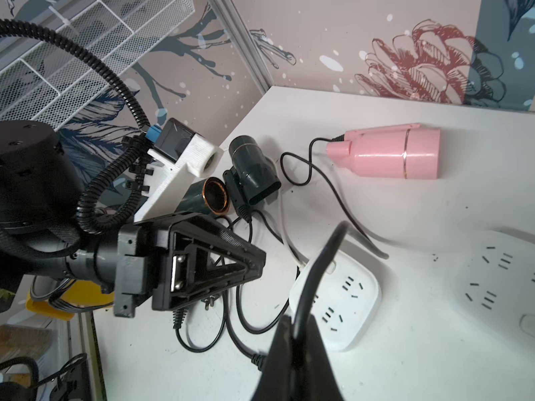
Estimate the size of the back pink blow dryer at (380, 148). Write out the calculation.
True size ≈ 15.2 cm
Opposite edges: (326, 146), (438, 152)
Size in the image = √((438 - 326)² + (152 - 146)²) = 112 px
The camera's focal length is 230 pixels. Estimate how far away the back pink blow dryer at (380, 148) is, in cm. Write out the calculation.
Distance from the camera = focal length × true size / size in the image = 230 × 15.2 / 112 = 31.2 cm
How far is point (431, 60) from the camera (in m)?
0.386
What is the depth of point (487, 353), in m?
0.220
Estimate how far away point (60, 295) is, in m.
0.398
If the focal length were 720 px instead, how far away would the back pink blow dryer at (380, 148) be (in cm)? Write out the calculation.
Distance from the camera = focal length × true size / size in the image = 720 × 15.2 / 112 = 97.7 cm
